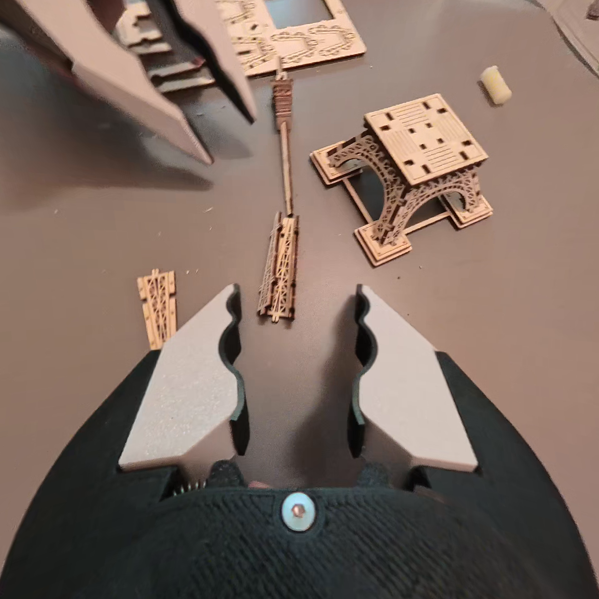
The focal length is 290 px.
(1) Depth to the point at (500, 172), please. (Unit: mm)
Solution: 192 mm
(2) Can you tell if the point at (11, 84) is more than 100 mm away from the camera?
Solution: Yes
(3) Calculate the distance from the point at (150, 122) to the point at (400, 446). (Unit: mm)
Solution: 175 mm
(4) Depth of the point at (400, 446) from the viewer (mm)?
Solution: 63 mm
(5) Camera distance of the point at (259, 318) (mm)?
Solution: 153 mm
(6) How far back is the point at (488, 165) relative to the point at (150, 122), as seen by the camera (mm)?
Solution: 48 mm
(7) So how far away from us is the point at (401, 275) in this picture (mm)?
Solution: 165 mm
